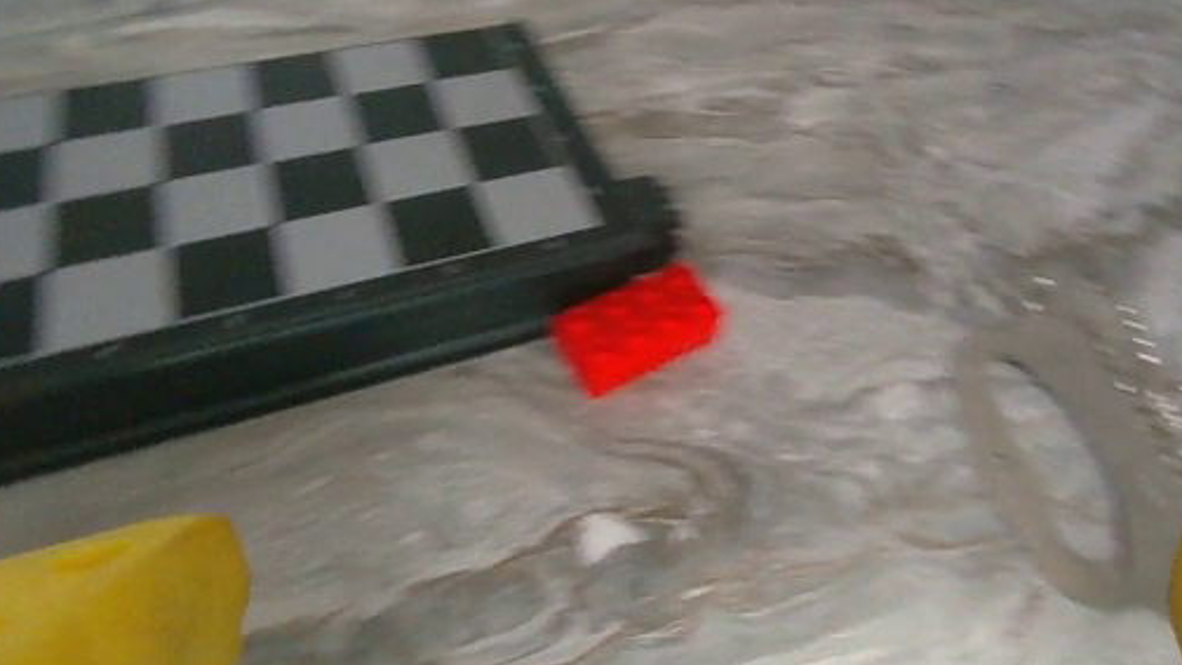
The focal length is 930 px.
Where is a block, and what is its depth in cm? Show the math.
Position in the image: (637, 327)
Opposite edges: (566, 363), (707, 292)
Span in the image = √((707 − 566)² + (363 − 292)²) = 158 px
Actual span ≈ 6.5 cm
Depth = focal length × actual span ÷ span in the image = 930 × 6.5 ÷ 158 = 38.3 cm
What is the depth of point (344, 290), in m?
0.341
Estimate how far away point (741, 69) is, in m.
0.550
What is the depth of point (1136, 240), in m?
0.468
